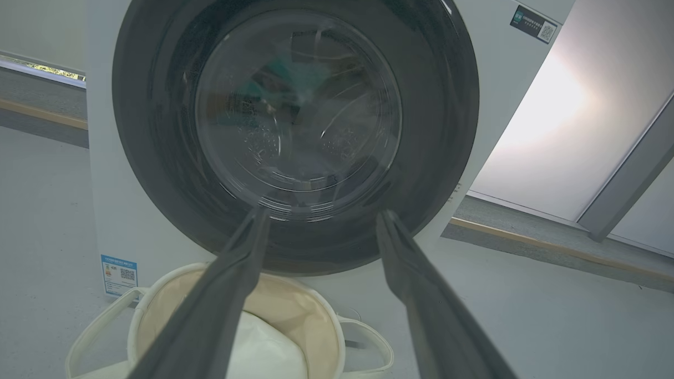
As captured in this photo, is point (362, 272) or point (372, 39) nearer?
point (372, 39)

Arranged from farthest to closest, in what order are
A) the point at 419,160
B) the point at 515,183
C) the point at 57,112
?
the point at 515,183 → the point at 57,112 → the point at 419,160

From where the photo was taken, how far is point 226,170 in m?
0.447

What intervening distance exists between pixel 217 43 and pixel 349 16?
0.173m

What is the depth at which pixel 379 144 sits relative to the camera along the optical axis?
0.432 m

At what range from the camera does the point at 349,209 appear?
18.58 inches

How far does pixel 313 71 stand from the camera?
0.385 metres

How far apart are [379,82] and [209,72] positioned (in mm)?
235

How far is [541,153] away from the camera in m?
1.549

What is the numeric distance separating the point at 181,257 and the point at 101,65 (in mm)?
336

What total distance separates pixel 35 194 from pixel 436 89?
44.65 inches

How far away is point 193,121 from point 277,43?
165 mm

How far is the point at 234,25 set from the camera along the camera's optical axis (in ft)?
1.087

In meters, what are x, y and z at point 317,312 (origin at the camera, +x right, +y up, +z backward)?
(-0.036, -0.228, -0.504)

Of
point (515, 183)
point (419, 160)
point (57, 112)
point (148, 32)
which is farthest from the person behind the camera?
point (515, 183)

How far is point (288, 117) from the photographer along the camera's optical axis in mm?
427

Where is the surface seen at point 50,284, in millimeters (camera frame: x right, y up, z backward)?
(-639, -214, -565)

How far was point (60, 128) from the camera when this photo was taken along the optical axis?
1001 millimetres

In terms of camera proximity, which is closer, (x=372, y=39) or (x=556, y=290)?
(x=372, y=39)

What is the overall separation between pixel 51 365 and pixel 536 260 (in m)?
1.766

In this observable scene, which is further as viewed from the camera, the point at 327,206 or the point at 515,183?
the point at 515,183

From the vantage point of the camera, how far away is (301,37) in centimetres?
35.5

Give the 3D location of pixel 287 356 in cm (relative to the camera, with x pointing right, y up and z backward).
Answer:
(-9.2, -31.0, -50.4)
